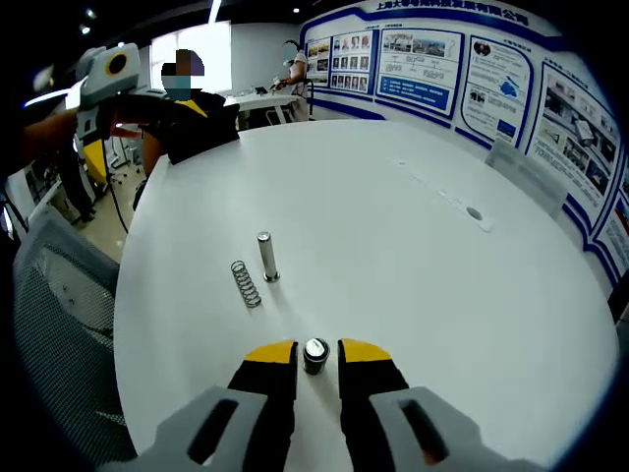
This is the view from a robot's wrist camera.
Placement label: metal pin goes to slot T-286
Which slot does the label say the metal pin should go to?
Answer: Slot T-286
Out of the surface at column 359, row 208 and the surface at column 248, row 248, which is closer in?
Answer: The surface at column 248, row 248
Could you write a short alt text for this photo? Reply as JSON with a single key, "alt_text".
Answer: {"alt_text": "Wide-angle view past a gripper's yellow-tipped fingers to a white table with small metal parts, with people and poster-covered walls behind."}
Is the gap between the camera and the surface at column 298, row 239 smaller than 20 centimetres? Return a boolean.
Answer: False
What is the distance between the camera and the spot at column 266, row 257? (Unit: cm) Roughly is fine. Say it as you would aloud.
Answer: Eighteen centimetres
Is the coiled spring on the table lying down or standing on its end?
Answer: Lying down
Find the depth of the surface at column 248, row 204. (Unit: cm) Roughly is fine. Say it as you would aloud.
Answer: Thirty centimetres
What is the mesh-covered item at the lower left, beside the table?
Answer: It looks like the grey mesh back of a chair.
